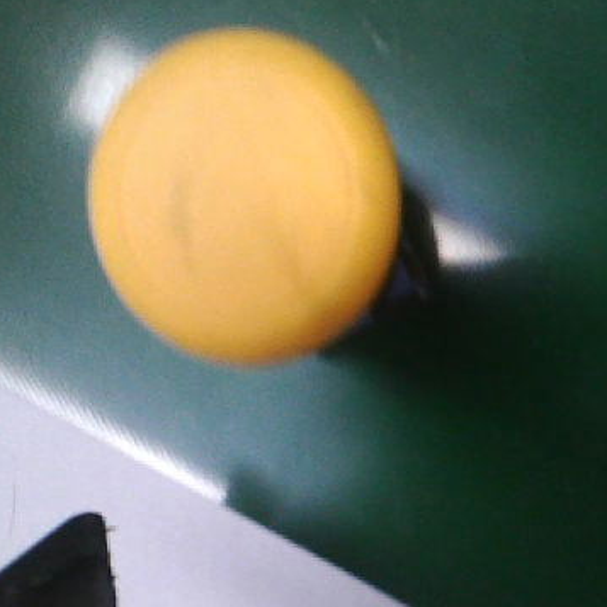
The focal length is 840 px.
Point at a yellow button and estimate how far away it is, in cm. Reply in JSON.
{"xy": [247, 179], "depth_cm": 9.7}
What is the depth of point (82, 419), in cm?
18.1
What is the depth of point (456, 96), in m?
0.172
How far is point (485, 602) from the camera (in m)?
0.177
